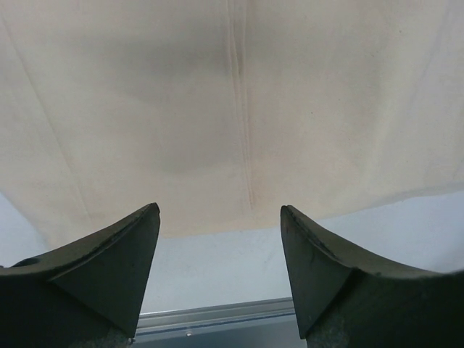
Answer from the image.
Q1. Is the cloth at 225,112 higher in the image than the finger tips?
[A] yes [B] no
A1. A

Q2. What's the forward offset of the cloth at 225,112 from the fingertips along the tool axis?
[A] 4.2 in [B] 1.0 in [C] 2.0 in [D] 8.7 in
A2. A

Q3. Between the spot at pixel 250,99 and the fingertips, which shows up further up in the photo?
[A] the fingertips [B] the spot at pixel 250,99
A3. B

